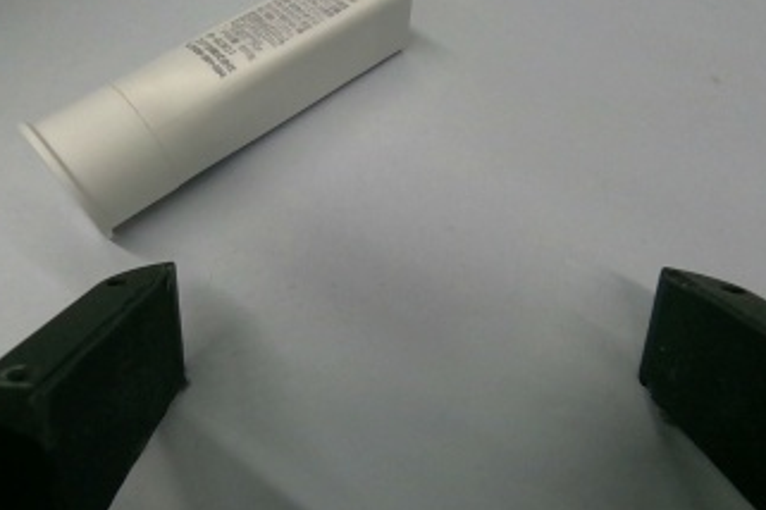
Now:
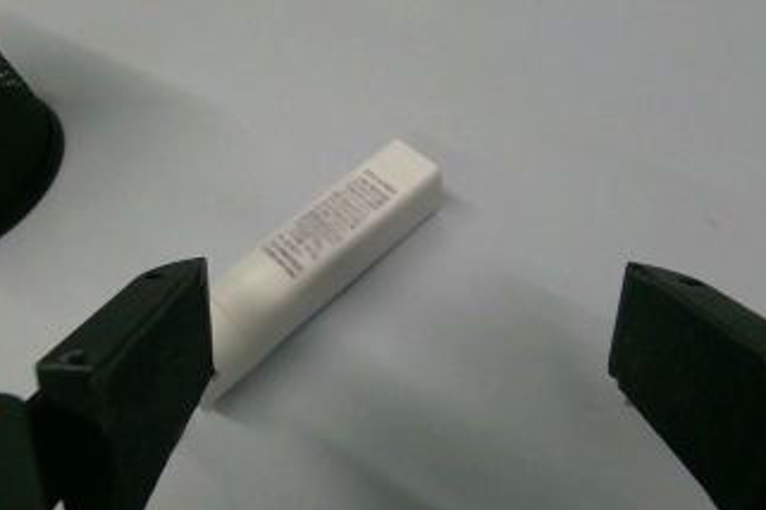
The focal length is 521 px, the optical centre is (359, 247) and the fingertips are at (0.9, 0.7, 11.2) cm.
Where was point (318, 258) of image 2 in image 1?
[255, 59]
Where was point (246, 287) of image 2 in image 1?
[163, 82]
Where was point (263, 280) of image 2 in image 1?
[186, 78]
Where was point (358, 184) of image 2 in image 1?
out of view
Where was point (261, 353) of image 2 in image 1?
[179, 180]
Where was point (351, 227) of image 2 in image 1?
[299, 31]
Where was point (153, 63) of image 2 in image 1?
out of view
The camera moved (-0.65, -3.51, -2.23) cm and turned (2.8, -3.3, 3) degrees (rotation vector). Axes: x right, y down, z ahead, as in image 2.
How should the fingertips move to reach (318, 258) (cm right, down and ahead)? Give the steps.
Same point in image 1: (255, 59)
Lens distortion: small
Without the rotation = (255, 59) rotated by (-2.8, 3.3, -3) degrees = (279, 94)
Shift in y = 94 - 258 = -164 px
Pixels from centre = 94 - 247 = -153 px
Depth = (focal length · move down - pixels from centre · move ahead) / shift = (521 · (-3.51) - (-153) · (-2.23)) / (-164) = (-1828.71 - 341.19) / (-164) = -2169.9 / (-164) = 13.2 cm
Right of the camera = (x - centre x) · depth / focal length = (318 - 359) · 13.2 / 521 = -1.0 cm
Down from the camera = (y - centre y) · depth / focal length = (258 - 247) · 13.2 / 521 = 0.3 cm
From the fingertips = (right, down, depth) - fingertips = (-1.0, 0.3, 13.2) - (0.9, 0.7, 11.2) = (-1.9, -0.4, 2.0) cm
Would closing now pinch that exact spot? no
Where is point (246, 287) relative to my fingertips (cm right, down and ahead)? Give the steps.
Same point in image 1: (163, 82)
Lens distortion: small
Without the rotation = (163, 82) rotated by (-2.8, 3.3, -3) degrees = (192, 122)
Shift in y = 122 - 287 = -165 px
Pixels from centre = 122 - 247 = -125 px
Depth = (focal length · move down - pixels from centre · move ahead) / shift = (521 · (-3.51) - (-125) · (-2.23)) / (-165) = (-1828.71 - 278.75) / (-165) = -2107.46 / (-165) = 12.8 cm
Right of the camera = (x - centre x) · depth / focal length = (246 - 359) · 12.8 / 521 = -2.8 cm
Down from the camera = (y - centre y) · depth / focal length = (287 - 247) · 12.8 / 521 = 1.0 cm
From the fingertips = (right, down, depth) - fingertips = (-2.8, 1.0, 12.8) - (0.9, 0.7, 11.2) = (-3.7, 0.3, 1.6) cm
Would closing now pinch that exact spot? maybe
